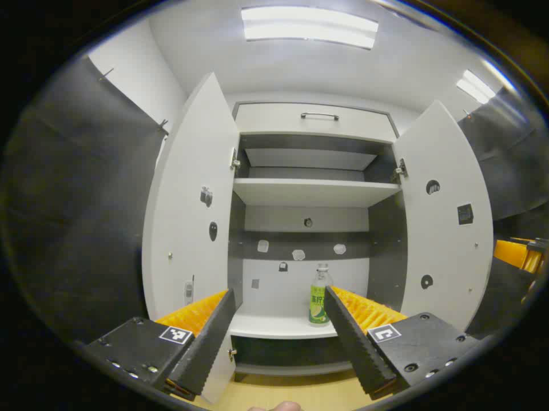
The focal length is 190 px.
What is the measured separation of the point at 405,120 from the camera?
1639mm

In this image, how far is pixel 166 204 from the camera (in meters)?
0.18

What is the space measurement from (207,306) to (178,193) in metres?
0.15

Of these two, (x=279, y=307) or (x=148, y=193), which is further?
(x=148, y=193)

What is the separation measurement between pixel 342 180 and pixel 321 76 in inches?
68.79

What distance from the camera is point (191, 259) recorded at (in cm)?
22.9

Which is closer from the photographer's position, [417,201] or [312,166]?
[417,201]

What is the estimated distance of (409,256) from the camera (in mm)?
356

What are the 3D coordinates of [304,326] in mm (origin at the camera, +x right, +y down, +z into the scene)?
(78, 379, 393)

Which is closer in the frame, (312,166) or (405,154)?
(405,154)

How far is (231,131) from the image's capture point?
1.296ft

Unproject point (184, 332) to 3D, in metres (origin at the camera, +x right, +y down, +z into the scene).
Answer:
(-0.048, 0.074, 0.063)

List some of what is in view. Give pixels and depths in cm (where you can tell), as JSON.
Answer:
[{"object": "open cabinet", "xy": [311, 191], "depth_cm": 50.5}, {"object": "bottom shelf", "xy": [271, 327], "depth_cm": 39.4}, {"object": "bottle", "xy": [321, 294]}]

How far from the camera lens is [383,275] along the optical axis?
0.48 meters

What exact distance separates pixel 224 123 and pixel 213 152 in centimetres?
9.5

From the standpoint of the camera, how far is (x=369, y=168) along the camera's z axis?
0.64 meters

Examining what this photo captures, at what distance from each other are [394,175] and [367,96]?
2.13 metres

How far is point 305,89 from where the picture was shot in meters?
1.75
